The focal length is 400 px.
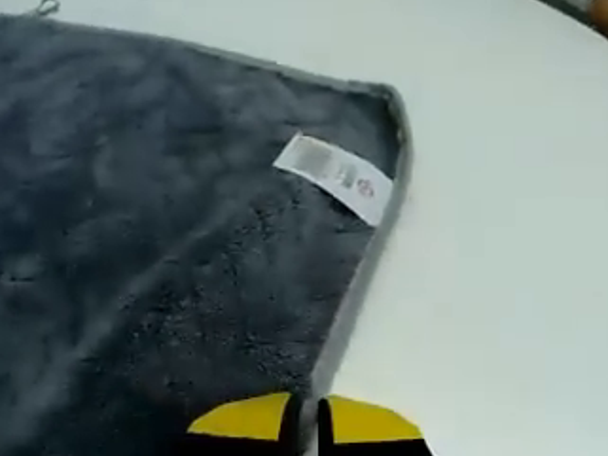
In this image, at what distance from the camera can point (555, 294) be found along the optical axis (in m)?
0.167

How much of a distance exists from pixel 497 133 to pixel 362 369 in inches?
7.68

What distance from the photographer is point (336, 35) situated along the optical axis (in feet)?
0.983

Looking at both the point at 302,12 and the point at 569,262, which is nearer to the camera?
the point at 569,262

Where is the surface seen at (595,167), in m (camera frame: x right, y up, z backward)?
(0.229, 0.045, -0.250)

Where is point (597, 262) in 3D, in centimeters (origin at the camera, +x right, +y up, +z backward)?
(17.1, -2.1, -18.6)

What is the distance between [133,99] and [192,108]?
1.41 inches

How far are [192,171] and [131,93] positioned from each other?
76mm

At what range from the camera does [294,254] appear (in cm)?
14.9

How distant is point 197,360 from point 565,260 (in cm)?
18.7

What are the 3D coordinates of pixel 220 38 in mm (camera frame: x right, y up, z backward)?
(-61, 140, -268)

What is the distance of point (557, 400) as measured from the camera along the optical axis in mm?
133

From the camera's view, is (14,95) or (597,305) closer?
(597,305)

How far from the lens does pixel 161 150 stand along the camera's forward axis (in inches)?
6.85

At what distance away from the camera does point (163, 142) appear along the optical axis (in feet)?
0.583

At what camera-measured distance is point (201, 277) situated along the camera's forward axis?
0.452 ft

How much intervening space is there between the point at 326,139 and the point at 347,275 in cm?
7.6

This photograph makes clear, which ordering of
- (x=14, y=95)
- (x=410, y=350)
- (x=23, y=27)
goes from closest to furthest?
(x=410, y=350) → (x=14, y=95) → (x=23, y=27)

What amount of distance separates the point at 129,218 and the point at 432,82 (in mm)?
233

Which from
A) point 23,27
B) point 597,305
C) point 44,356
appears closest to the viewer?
point 44,356

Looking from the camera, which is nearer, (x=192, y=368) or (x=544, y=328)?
(x=192, y=368)

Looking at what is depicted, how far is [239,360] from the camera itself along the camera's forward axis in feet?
0.399

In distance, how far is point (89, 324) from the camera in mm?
119
